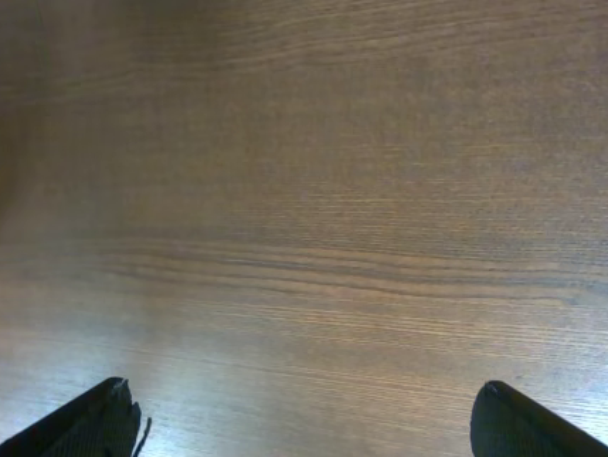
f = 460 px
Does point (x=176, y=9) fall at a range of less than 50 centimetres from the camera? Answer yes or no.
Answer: yes
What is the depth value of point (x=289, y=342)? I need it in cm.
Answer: Somewhere near 37 centimetres.
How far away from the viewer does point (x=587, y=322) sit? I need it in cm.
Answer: About 30 centimetres from the camera.
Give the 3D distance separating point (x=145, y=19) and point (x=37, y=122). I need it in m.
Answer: roughly 0.15 metres
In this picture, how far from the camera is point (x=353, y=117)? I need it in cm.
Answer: About 34 centimetres from the camera.
